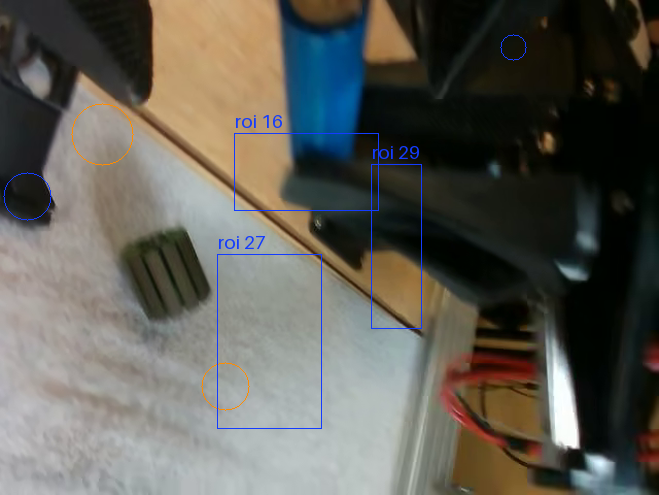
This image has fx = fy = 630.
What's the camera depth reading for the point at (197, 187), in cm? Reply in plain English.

That's 40.8 cm.

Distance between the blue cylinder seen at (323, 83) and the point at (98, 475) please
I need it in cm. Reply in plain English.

Estimated: 29.3 cm.

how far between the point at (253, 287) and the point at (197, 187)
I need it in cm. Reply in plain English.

The distance is about 8.4 cm.

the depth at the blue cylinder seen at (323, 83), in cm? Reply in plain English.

Its depth is about 13.3 cm.

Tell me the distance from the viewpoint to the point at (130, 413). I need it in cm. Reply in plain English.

It's 36.1 cm away.

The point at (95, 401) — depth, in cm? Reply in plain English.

It's 34.4 cm away.

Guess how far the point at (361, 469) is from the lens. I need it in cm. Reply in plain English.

Roughly 54.0 cm from the viewpoint.

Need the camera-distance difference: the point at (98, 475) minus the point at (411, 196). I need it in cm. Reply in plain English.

It's 18.7 cm deeper.

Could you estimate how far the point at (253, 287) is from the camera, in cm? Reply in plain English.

About 44.4 cm from the camera.

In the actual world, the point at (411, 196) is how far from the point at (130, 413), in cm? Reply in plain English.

roughly 26.7 cm

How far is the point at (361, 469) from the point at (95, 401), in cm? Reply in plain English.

Best guess: 27.4 cm.

